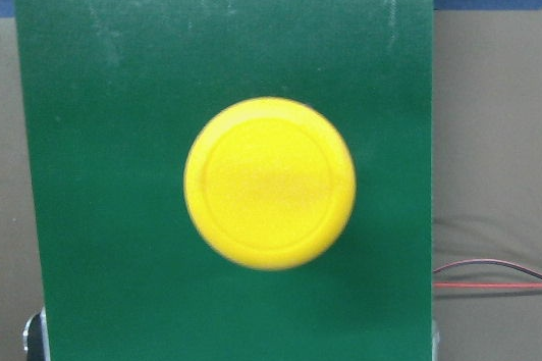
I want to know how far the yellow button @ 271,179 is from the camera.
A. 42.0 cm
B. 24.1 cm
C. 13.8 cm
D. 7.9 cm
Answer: C
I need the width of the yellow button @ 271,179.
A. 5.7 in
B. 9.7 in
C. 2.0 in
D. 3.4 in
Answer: C
